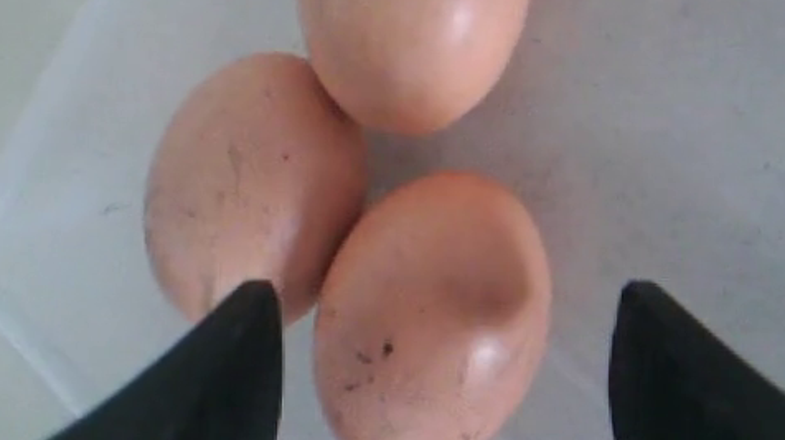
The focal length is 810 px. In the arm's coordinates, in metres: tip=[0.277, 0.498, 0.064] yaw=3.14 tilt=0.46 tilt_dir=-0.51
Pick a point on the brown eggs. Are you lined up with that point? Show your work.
Brown eggs: at (431, 320)
Where the gripper would land: (477, 311)
Gap right in the picture ≈ -0.007 m
Gap up in the picture ≈ -0.002 m
Picture right, in the arm's axes = (cos(yaw), sin(yaw)) = (cos(3.14), sin(3.14)) = (-1.000, 0.002)
Picture up, in the arm's axes = (-sin(yaw), cos(yaw)) = (-0.002, -1.000)
Move = gap right × picture right + gap up × picture up = -0.007 × (-1.000, 0.002) + (-0.002) × (-0.002, -1.000) = (0.007, 0.002) m
New position = tip + move = (0.277, 0.498) + (0.007, 0.002) = (0.284, 0.500) m
Length of the move = √(0.007² + 0.002²) = 0.007 m
Lined up (within 0.02 m)? 0.007 < 0.02, so yes
